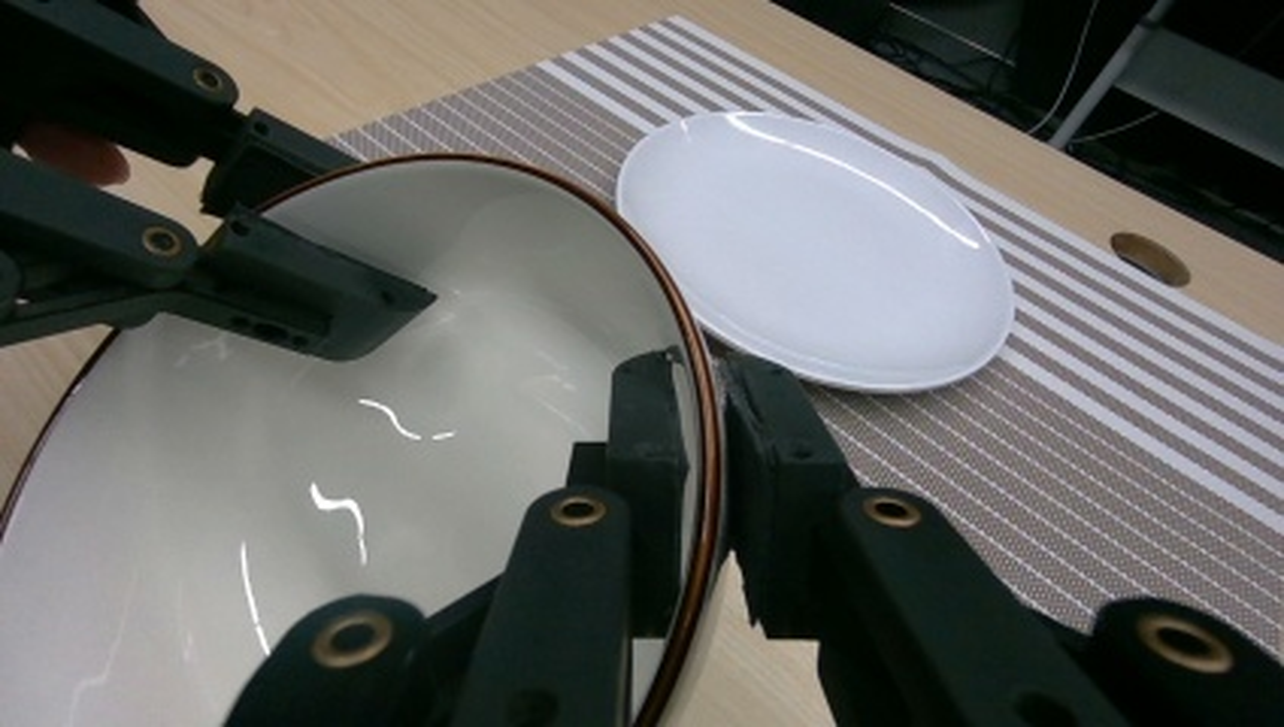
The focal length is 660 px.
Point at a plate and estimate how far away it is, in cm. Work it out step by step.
Location: (819, 246)
Edges: (626, 156), (1003, 344)
Size in pixels = √((1003 − 626)² + (344 − 156)²) = 421 px
Actual size ≈ 20.0 cm
Distance from the camera = focal length × actual size ÷ size in pixels = 660 × 20.0 ÷ 421 = 31.4 cm
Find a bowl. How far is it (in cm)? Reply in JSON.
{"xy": [377, 501], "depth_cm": 14.9}
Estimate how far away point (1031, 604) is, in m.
0.235
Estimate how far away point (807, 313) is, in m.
0.301
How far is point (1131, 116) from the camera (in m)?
1.748
